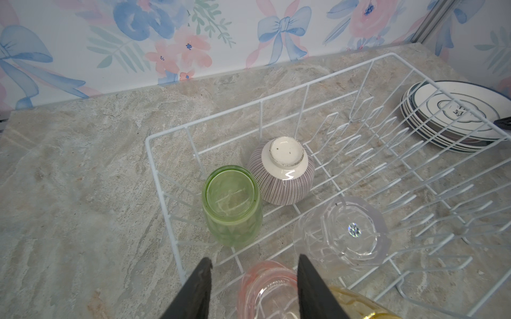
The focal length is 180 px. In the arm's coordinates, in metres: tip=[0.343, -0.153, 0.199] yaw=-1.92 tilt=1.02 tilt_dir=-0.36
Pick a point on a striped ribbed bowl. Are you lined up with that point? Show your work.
Striped ribbed bowl: pixel (281, 163)
Where the gripper would land if it went straight down: (247, 274)
Error right in the image ≈ 0.044 m
Error up in the image ≈ 0.121 m
Image right, in the arm's axes = (cos(yaw), sin(yaw)) = (cos(-1.92), sin(-1.92)) = (-0.342, -0.940)
Image up, in the arm's axes = (-sin(yaw), cos(yaw)) = (0.940, -0.342)
Move = error right × image right + error up × image up = 0.044 × (-0.342, -0.940) + 0.121 × (0.940, -0.342) = (0.099, -0.083) m
New position = tip + move = (0.343, -0.153) + (0.099, -0.083) = (0.442, -0.236) m
Length of the move = √(0.099² + (-0.083)²) = 0.129 m
Lined up (within 0.02 m)? 0.129 ≥ 0.02, so no
